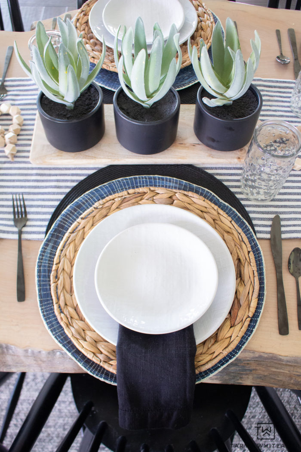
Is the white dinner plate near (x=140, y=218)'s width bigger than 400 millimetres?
no
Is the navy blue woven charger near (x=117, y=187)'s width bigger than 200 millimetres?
yes
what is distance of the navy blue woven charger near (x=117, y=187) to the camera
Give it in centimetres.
approximately 88.9 centimetres
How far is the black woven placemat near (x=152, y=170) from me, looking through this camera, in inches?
approximately 36.9 inches
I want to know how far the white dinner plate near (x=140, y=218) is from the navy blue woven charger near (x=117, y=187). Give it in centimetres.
approximately 7.7 centimetres
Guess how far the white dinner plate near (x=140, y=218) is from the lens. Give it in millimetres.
approximately 856 millimetres
